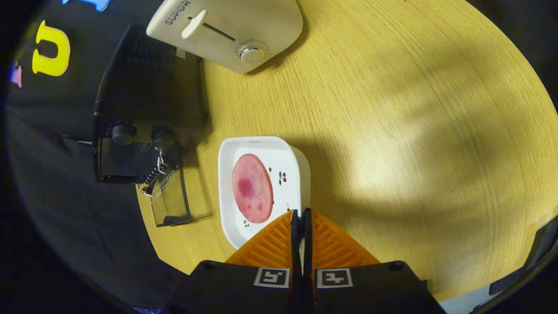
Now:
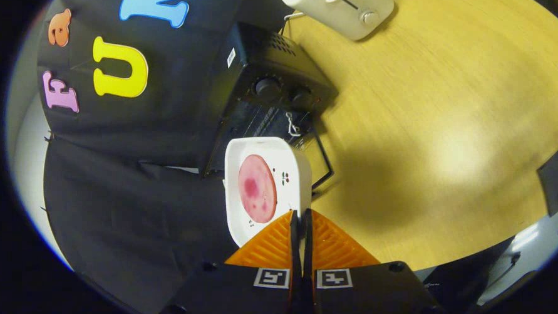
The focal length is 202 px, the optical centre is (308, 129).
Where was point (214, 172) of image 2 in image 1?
[111, 174]
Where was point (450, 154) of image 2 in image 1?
hidden
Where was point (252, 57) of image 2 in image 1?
[109, 95]
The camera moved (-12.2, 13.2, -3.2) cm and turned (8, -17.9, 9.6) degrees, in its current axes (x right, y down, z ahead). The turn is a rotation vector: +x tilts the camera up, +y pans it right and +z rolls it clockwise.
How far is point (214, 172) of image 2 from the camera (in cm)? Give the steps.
In image 1: (111, 174)
Lens distortion: too large to triangulate
Estimated depth ≈ 42.7 cm
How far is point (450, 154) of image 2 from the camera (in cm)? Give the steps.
In image 1: hidden, so can't triangulate
Estimated depth ≈ 20.1 cm
